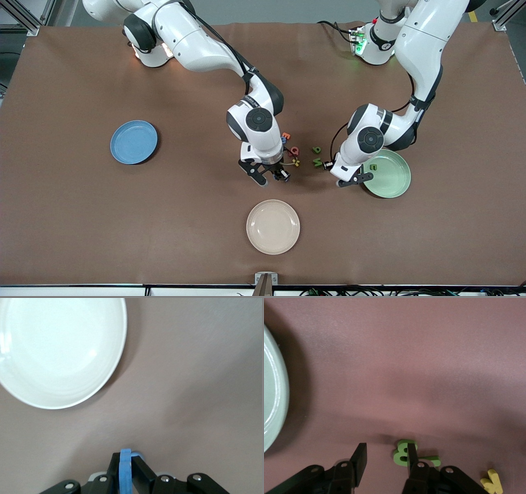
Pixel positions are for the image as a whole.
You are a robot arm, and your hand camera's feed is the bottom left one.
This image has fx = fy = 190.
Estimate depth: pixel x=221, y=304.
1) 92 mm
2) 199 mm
2
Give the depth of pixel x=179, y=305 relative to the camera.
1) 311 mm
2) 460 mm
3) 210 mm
3
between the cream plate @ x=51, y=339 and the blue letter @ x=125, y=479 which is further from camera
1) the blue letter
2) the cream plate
2
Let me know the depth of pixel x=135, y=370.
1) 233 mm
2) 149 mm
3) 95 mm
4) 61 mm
1
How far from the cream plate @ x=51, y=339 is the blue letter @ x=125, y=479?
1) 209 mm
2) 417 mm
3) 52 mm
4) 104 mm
1
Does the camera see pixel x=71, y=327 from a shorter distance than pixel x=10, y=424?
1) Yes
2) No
1
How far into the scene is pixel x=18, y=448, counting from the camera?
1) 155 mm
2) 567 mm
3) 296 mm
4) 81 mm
3
